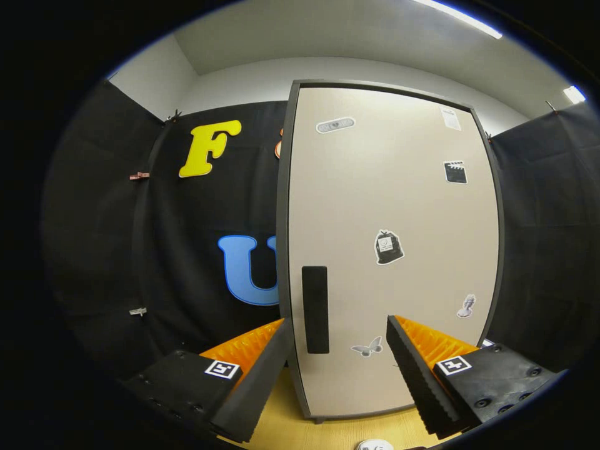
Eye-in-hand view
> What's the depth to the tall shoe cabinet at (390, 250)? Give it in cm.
24.5
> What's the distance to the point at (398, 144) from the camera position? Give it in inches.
10.2
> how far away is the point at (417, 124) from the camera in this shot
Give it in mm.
259
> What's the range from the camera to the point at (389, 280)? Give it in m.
0.241
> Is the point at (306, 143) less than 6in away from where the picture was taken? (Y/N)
N
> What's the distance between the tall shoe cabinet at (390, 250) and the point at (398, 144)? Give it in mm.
182
